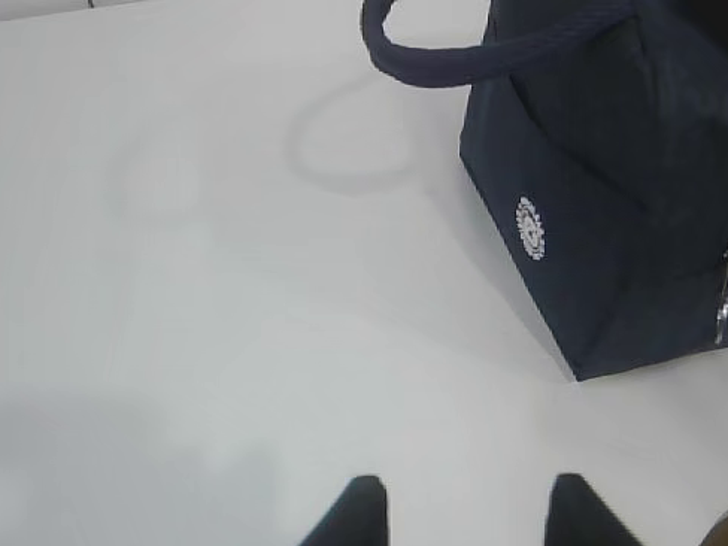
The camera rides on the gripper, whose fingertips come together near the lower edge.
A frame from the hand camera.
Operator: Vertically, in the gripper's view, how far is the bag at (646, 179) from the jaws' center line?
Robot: up: 23 millimeters
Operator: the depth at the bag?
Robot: 304 millimeters
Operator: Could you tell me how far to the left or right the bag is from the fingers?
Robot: right: 77 millimeters
